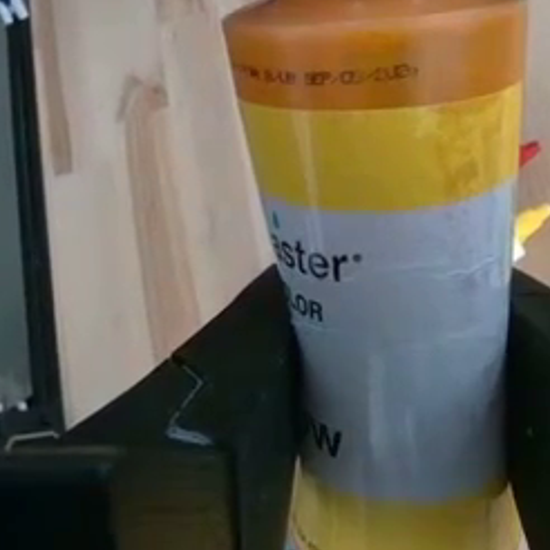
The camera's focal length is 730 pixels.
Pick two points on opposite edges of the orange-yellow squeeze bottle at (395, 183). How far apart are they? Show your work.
Actual size ≈ 2.7 cm
Endpoints: (260, 183), (513, 183)
Size in the image = 513 - 260 = 253 px
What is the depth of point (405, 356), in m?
0.078
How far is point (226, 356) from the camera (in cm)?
7.5
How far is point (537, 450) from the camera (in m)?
0.090
